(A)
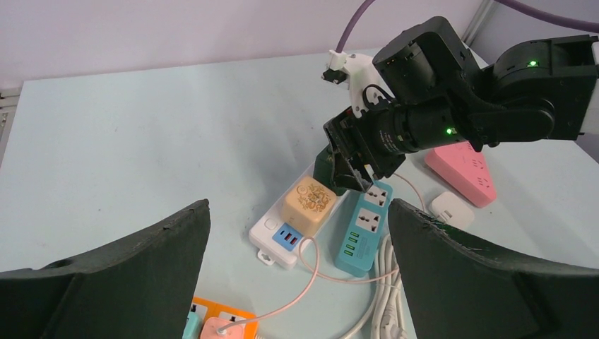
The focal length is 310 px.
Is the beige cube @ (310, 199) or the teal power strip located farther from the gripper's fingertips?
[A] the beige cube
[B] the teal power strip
B
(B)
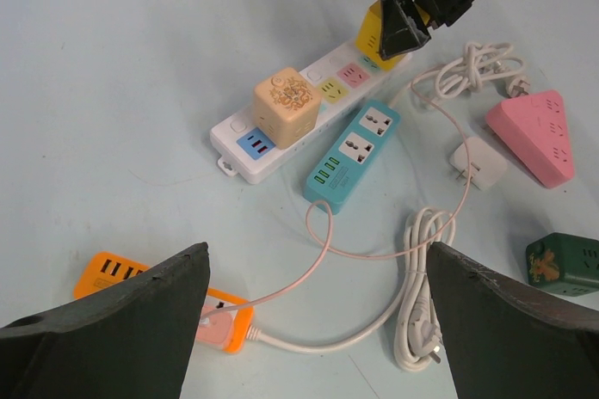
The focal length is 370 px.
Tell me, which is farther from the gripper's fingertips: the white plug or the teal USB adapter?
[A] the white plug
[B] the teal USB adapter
A
